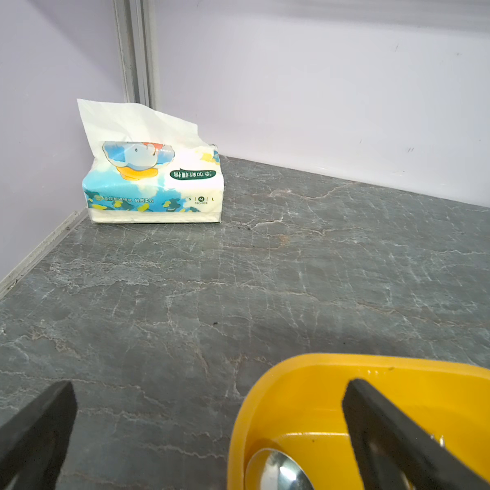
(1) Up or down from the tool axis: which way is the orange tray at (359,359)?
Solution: Move the gripper down.
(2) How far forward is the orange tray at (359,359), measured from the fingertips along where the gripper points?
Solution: That'd be 3.7 centimeters.
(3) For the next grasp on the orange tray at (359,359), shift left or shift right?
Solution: I'm going with right.
